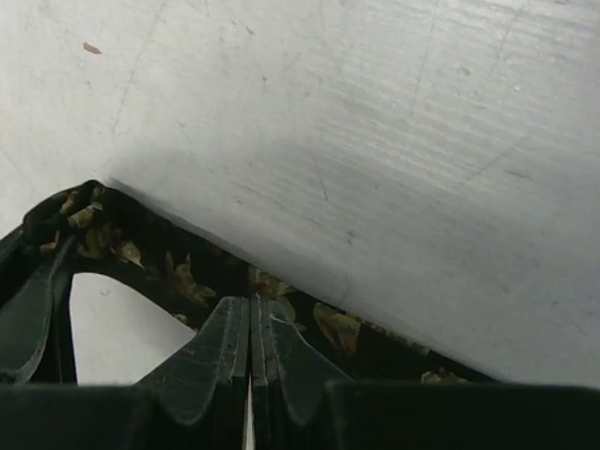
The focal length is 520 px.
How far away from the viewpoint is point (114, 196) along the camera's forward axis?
0.777 feet

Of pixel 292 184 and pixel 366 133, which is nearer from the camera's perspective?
pixel 366 133

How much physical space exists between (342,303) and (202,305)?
0.06 m

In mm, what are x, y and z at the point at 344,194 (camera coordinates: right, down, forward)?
(15, -11, 183)

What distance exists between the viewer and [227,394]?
0.256 feet

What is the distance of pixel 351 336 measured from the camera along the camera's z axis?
0.617 feet

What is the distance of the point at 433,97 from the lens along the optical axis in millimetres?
157

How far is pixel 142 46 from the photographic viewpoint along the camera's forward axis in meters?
0.21

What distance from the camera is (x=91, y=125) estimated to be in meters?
0.24

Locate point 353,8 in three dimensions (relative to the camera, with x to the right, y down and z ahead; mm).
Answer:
(16, -67, 161)

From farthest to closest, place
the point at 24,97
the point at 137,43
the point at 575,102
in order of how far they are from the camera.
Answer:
the point at 24,97, the point at 137,43, the point at 575,102

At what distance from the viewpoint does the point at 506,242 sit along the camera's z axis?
0.16 m

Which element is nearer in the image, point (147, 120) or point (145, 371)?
point (147, 120)

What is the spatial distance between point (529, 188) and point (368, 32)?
66mm

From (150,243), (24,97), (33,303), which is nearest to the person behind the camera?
(33,303)

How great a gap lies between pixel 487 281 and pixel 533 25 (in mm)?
75

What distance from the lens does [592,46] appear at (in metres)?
0.13

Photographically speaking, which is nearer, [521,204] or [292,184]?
[521,204]

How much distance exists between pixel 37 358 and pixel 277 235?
0.10 meters

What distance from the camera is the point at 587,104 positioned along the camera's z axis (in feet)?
0.45

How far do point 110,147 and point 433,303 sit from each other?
0.533 feet

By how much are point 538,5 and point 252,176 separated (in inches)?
4.31

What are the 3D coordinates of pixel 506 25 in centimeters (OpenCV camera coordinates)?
(5.5, -5.3, 14.2)
